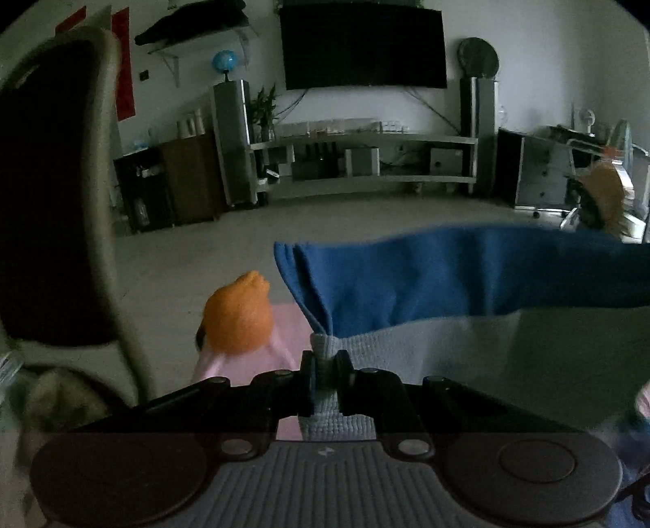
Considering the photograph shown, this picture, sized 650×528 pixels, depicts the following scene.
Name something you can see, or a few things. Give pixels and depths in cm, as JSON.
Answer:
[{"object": "orange fruit", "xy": [239, 313], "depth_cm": 35.8}, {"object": "pink cloth", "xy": [284, 329], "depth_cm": 42.6}]

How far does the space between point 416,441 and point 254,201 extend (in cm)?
219.9

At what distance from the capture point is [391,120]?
2.021 meters

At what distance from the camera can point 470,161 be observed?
76.84 inches

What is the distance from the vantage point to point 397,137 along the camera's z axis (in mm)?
1904

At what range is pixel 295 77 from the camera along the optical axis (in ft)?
6.069

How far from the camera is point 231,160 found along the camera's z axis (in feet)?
6.517

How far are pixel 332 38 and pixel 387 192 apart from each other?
1264mm

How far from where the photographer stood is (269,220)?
193.5 centimetres

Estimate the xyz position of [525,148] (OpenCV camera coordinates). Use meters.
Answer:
(1.421, -0.854, 1.684)

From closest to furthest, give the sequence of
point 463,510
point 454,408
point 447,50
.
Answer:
point 463,510, point 454,408, point 447,50

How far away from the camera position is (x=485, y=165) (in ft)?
6.503

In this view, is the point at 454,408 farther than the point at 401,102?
No

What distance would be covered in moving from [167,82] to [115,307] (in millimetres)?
2353

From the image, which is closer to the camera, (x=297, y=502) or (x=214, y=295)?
(x=297, y=502)

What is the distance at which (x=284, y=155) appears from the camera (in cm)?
208.3

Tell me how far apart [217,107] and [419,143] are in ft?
4.850

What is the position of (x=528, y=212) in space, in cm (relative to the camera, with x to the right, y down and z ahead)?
(150.3, -41.4, 184.5)
